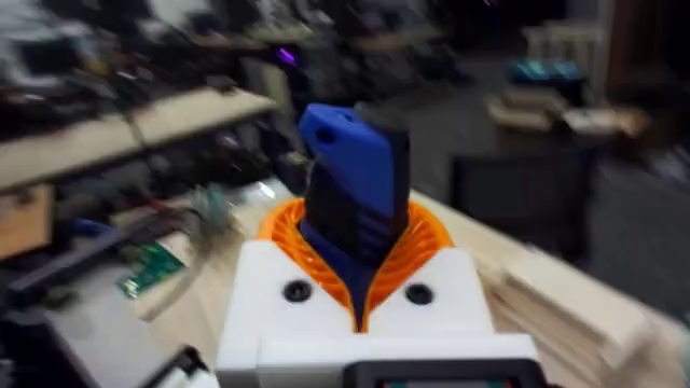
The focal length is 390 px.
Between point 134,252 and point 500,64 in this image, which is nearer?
point 134,252

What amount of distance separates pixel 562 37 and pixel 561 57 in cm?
16.8

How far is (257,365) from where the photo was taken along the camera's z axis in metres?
0.107

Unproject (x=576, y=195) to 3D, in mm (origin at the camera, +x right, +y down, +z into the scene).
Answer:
(683, 22, 1186)

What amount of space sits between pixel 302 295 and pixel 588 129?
10.492 ft

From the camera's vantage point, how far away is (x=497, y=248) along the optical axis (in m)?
0.768

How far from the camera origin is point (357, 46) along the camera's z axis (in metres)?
4.803

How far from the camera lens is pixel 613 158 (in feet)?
9.255

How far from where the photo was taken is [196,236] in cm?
91.3

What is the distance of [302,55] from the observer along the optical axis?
4465mm

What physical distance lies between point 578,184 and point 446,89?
14.029 feet

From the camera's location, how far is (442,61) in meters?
5.221

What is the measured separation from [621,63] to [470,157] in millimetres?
2772

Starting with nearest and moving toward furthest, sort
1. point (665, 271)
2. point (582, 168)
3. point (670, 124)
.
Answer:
point (582, 168)
point (665, 271)
point (670, 124)

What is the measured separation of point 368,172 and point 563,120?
3.294m

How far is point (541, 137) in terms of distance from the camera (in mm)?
3090

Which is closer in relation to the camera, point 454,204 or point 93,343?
point 93,343

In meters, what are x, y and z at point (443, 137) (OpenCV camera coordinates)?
(0.882, -0.478, 3.700)

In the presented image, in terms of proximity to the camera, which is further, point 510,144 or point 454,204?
point 510,144

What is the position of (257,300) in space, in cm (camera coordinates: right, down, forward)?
(-3.1, 3.7, 13.1)

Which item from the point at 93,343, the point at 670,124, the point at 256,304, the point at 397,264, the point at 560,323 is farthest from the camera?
the point at 670,124

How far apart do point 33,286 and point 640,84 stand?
12.884ft

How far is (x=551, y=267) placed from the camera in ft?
2.042
